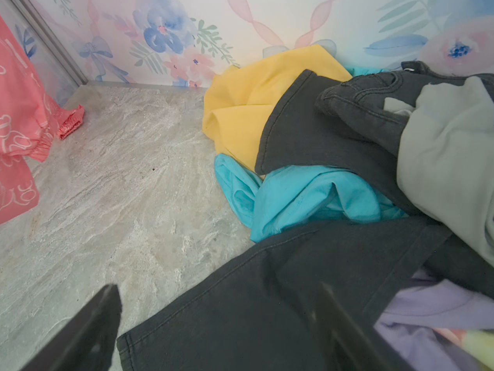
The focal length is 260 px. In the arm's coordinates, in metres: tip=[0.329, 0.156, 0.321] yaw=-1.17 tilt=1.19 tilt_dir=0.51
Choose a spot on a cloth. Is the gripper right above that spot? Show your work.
Cloth: pixel (300, 194)
Going straight down, the gripper lands at: (275, 361)
Offset right in the image ≈ 0.060 m
Offset up in the image ≈ 0.149 m
Image right, in the arm's axes = (cos(yaw), sin(yaw)) = (cos(-1.17), sin(-1.17)) = (0.390, -0.921)
Image up, in the arm's axes = (-sin(yaw), cos(yaw)) = (0.921, 0.390)
Move = offset right × image right + offset up × image up = 0.060 × (0.390, -0.921) + 0.149 × (0.921, 0.390) = (0.161, 0.003) m
New position = tip + move = (0.329, 0.156) + (0.161, 0.003) = (0.490, 0.159) m
Length of the move = √(0.161² + 0.003²) = 0.161 m
Lined up (within 0.02 m)? 0.161 ≥ 0.02, so no
